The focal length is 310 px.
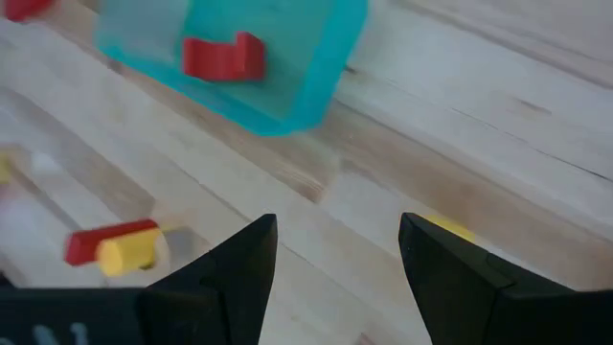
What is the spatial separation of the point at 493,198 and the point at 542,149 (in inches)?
1.61

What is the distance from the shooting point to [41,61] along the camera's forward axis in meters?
0.37

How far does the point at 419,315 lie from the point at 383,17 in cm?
21.4

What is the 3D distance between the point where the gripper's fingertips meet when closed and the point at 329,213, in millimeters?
132

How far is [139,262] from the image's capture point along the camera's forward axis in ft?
0.84

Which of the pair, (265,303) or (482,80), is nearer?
(265,303)

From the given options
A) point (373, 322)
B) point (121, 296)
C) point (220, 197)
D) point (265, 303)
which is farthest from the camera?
point (220, 197)

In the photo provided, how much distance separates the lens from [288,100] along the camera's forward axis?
250mm

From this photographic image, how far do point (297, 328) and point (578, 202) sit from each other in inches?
8.52

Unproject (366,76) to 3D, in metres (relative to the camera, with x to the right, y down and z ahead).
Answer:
(0.040, -0.072, 0.226)

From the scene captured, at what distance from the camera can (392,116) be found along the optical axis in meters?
0.22

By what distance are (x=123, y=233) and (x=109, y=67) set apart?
18.2cm

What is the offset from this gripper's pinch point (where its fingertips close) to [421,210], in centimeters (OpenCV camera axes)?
(6.6, 0.7, 10.6)

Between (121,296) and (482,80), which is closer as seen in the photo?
(121,296)

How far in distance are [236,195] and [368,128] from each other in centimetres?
12.9

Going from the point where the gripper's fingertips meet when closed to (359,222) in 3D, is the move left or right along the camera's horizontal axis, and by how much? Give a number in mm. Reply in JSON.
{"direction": "right", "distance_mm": 25}

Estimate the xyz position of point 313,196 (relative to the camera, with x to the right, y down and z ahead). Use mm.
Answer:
(1, 18, 245)

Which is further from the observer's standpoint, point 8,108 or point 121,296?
point 8,108

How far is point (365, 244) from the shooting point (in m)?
0.23

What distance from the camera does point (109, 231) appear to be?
263 millimetres

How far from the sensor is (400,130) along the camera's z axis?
0.22 meters

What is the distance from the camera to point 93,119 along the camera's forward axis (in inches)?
13.37

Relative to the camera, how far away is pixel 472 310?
6.5 centimetres

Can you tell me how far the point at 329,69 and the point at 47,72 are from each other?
0.37m

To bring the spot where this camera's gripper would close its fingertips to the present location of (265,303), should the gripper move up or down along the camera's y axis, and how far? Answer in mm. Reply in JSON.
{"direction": "down", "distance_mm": 19}

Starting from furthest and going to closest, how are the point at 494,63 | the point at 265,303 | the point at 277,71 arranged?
the point at 277,71, the point at 494,63, the point at 265,303

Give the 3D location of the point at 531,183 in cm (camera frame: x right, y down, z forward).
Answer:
(13.6, 0.6, 19.1)
